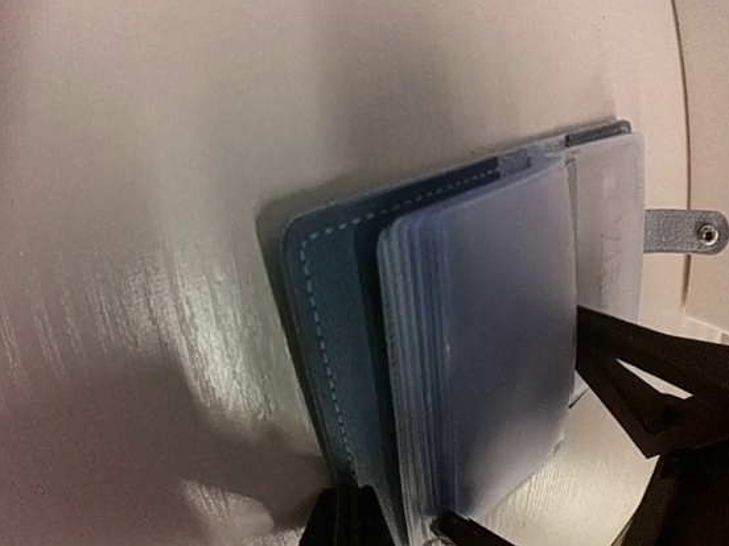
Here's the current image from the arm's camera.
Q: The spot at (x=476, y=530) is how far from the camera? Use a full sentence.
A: The scene depth at the spot at (x=476, y=530) is 3.7 inches.
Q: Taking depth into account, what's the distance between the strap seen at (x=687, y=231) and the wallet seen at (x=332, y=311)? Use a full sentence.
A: From the strap seen at (x=687, y=231) to the wallet seen at (x=332, y=311) it is 6.2 inches.
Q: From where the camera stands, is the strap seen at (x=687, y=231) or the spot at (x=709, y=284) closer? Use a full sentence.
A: Between the spot at (x=709, y=284) and the strap seen at (x=687, y=231), the nearer to the camera turns out to be the strap seen at (x=687, y=231).
